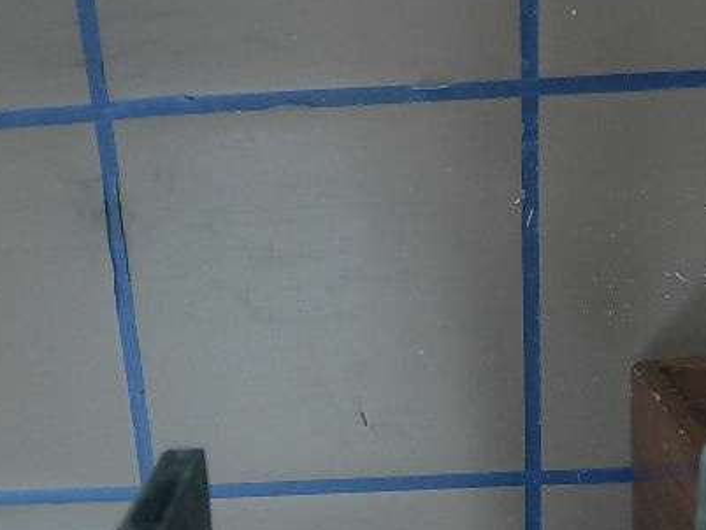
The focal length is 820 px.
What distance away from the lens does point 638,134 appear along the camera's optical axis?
0.447 m

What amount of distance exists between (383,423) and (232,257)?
0.135m

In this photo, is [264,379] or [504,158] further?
[264,379]

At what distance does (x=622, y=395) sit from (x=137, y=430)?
0.294m

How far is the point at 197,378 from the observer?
498mm

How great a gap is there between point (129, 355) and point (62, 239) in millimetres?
78

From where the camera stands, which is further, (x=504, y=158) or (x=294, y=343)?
(x=294, y=343)

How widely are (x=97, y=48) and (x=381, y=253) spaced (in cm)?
19.3

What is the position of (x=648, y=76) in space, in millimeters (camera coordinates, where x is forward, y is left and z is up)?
(440, -161, 103)

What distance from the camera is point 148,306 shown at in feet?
1.605

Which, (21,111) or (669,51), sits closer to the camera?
(669,51)

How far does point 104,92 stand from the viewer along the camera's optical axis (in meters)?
0.460

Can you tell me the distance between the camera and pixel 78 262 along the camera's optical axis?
0.485 m

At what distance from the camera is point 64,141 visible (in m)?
0.468

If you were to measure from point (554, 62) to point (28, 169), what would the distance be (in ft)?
0.982

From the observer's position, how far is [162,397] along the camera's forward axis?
0.503m

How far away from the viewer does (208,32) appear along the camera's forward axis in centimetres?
44.9

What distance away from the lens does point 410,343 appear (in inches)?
19.09

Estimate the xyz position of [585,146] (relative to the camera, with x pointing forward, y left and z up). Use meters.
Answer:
(0.451, -0.130, 0.066)

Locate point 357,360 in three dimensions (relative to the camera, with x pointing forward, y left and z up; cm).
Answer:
(49.0, -0.3, -5.7)

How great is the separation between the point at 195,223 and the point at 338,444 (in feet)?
0.520
